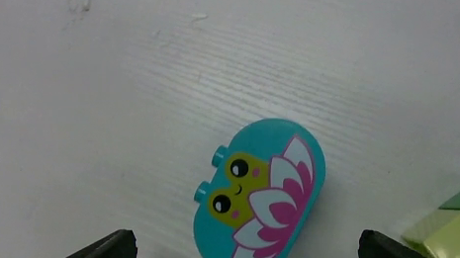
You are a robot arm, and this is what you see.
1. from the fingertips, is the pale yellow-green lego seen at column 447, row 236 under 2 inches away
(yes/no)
No.
